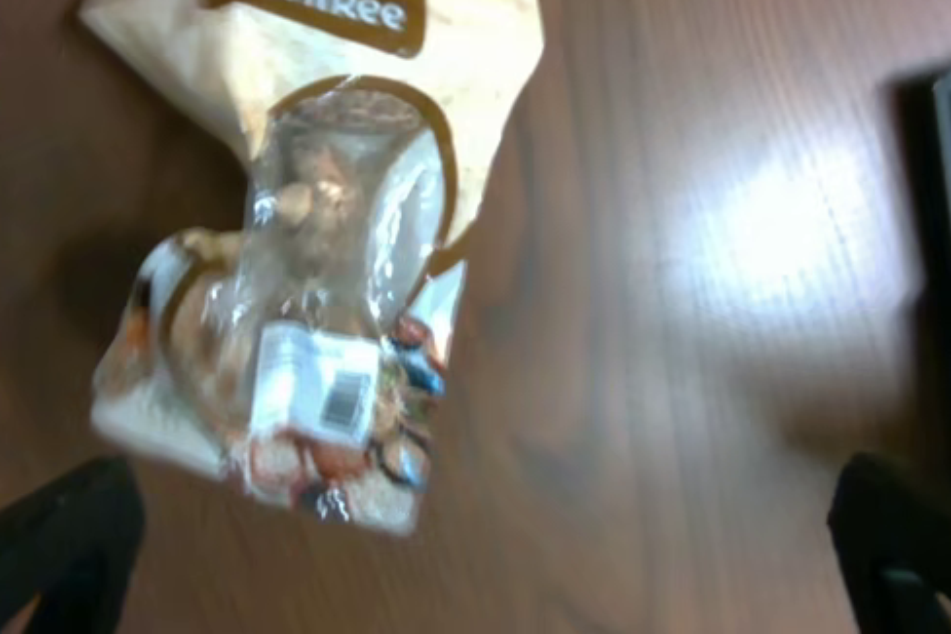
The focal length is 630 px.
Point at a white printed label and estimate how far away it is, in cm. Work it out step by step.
Pixel: (316, 377)
Edge pixels: (256, 374), (374, 392)
Size in the image = sqrt((374 - 256)^2 + (392 - 374)^2) = 119 px
Real size ≈ 3.7 cm
Distance = focal length * real size / size in the image = 630 * 3.7 / 119 = 19.6 cm
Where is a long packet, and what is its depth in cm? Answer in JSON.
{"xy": [342, 49], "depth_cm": 19.5}
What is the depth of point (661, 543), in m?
0.290
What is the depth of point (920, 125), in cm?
28.0
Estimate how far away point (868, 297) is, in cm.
28.7
